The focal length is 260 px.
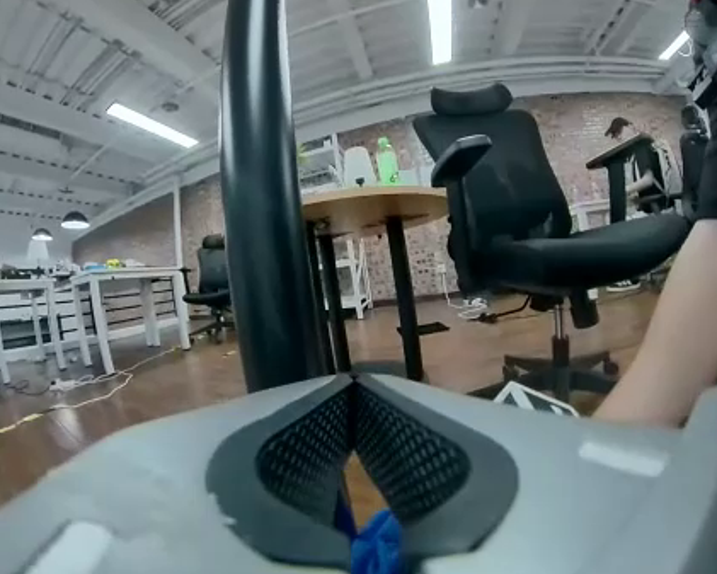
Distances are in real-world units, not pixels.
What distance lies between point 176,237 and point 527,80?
231.57 inches

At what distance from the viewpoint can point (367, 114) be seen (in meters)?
2.93

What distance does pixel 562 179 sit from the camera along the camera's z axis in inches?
99.04

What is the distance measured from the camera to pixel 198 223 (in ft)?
12.36

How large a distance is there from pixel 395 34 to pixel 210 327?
3757mm

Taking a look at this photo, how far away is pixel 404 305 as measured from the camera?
41.69 inches

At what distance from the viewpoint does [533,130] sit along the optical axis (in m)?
0.81

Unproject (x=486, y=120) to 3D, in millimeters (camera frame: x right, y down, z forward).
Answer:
(522, -650, 836)

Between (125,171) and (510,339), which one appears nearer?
(510,339)

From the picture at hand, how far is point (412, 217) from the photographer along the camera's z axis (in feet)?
3.45

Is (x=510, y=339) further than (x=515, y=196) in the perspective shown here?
Yes

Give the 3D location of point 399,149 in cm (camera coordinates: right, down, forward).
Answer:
(53.6, -173.6, 294.1)

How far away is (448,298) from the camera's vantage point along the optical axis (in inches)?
114.72

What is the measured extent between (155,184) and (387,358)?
5063mm

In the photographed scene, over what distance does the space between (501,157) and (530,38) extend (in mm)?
3173

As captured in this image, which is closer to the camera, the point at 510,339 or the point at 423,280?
the point at 510,339

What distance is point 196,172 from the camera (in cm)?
366.5

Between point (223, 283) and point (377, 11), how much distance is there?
10.759 feet

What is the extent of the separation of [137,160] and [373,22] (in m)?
4.25

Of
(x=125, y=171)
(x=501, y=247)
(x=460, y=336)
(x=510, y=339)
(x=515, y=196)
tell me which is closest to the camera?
(x=501, y=247)

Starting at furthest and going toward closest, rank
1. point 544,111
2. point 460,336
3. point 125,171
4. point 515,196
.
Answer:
1. point 125,171
2. point 544,111
3. point 460,336
4. point 515,196

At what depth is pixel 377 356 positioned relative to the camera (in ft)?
5.23

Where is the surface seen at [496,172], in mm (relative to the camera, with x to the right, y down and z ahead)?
(489, -386, 784)
